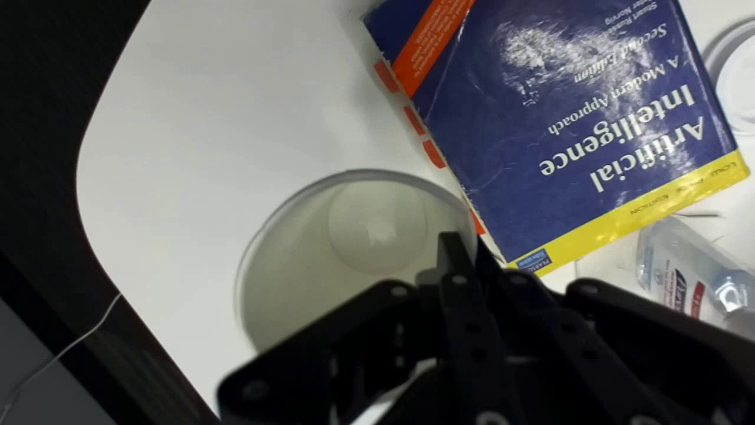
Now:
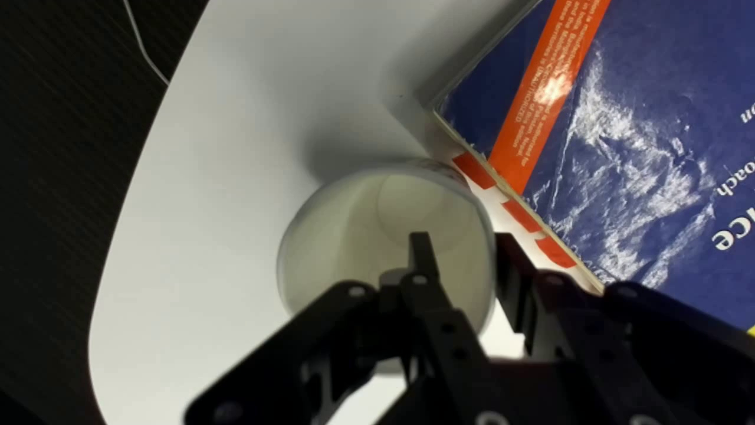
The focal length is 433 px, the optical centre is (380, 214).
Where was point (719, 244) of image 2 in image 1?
[544, 170]
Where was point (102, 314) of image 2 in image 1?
[91, 135]
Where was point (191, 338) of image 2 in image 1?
[157, 170]
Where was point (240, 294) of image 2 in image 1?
[200, 142]
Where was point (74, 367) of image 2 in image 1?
[52, 228]
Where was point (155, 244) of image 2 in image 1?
[141, 86]
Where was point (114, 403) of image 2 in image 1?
[88, 210]
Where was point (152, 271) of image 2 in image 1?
[135, 108]
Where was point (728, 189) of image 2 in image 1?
[556, 129]
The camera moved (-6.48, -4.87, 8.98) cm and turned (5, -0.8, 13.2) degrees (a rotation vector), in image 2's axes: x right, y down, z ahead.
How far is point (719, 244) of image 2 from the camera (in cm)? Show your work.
Same point in image 1: (544, 170)
Lens distortion: small
Corrected for the turn = (544, 170) rotated by (-5, 0.8, -13.2) degrees = (539, 171)
Disparity in x = 539 - 719 = -180 px
Pixels from centre = 539 - 380 = 159 px
Depth = (focal length · move right - pixels from centre · move ahead) / disparity = (433 · (-6.48) - 159 · 8.98) / (-180) = (-2805.84 - 1427.82) / (-180) = -4233.66 / (-180) = 23.5 cm
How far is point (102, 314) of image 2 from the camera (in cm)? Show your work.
Same point in image 1: (91, 135)
Lens distortion: small
Corrected for the turn = (91, 135) rotated by (-5, 0.8, -13.2) degrees = (95, 240)
Disparity in y = 240 - 314 = -74 px
Pixels from centre = 240 - 214 = 26 px
Depth = (focal length · move down - pixels from centre · move ahead) / disparity = (433 · (-4.87) - 26 · 8.98) / (-74) = (-2108.71 - 233.48) / (-74) = -2342.19 / (-74) = 31.7 cm
